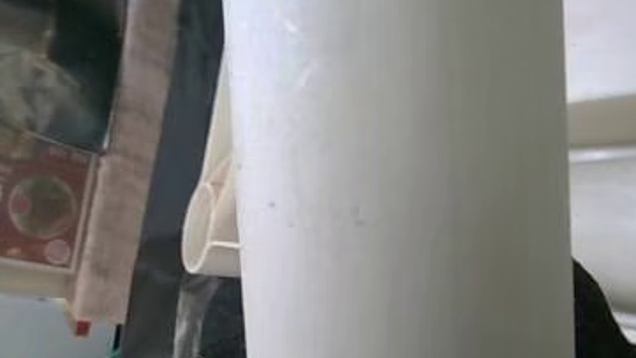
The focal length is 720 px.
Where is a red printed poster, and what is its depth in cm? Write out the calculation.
Location: (16, 187)
Opposite edges: (2, 259), (26, 135)
Size in pixels = sqrt((26 - 2)^2 + (259 - 135)^2) = 126 px
Physical size: about 16.5 cm
Distance from the camera = focal length * physical size / size in pixels = 720 * 16.5 / 126 = 94.3 cm
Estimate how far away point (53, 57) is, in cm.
90.3
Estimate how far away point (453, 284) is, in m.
0.057
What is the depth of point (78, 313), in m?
0.951
